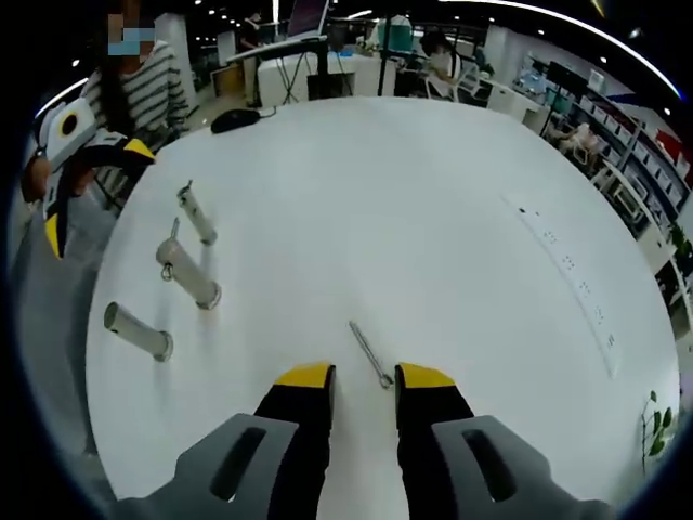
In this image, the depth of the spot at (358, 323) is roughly 6.2 inches.
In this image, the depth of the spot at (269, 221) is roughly 8.2 inches.
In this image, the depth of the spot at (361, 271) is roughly 7.2 inches.
